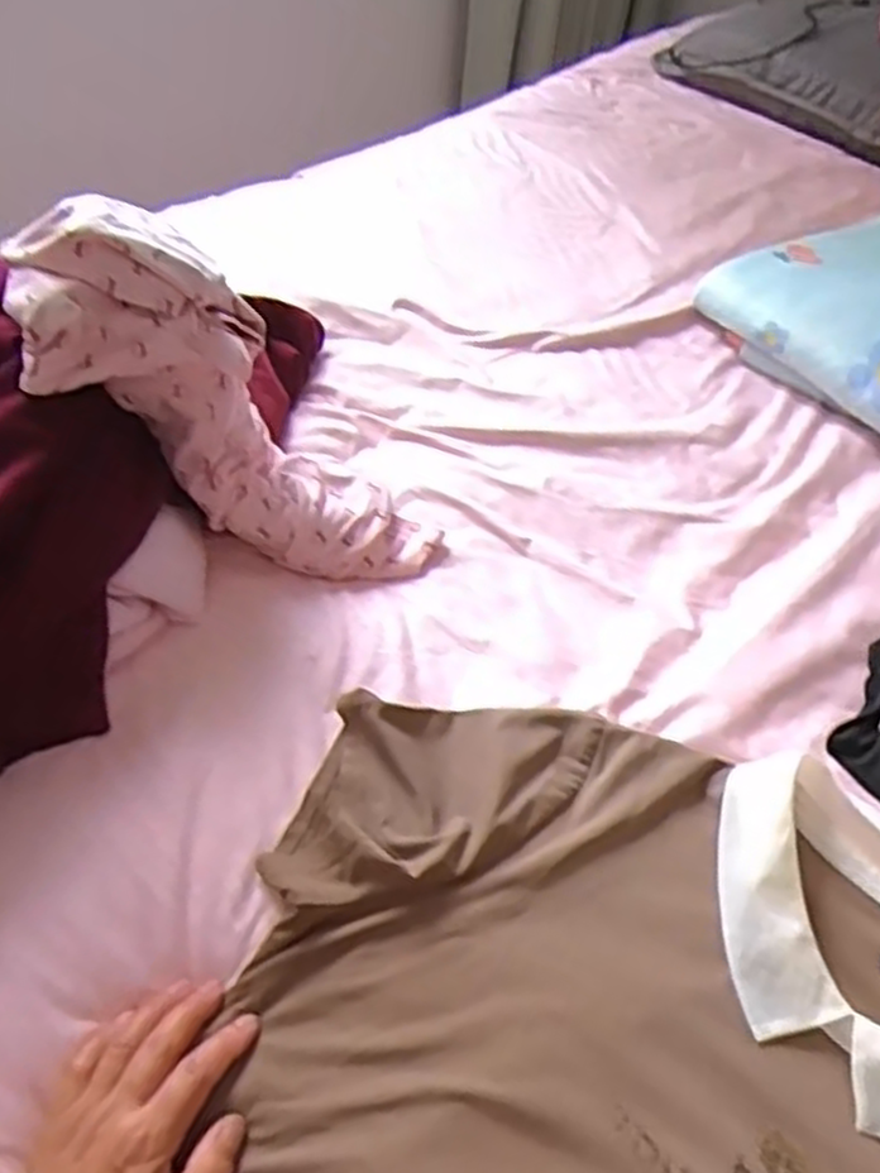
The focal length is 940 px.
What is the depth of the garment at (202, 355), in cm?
68.0
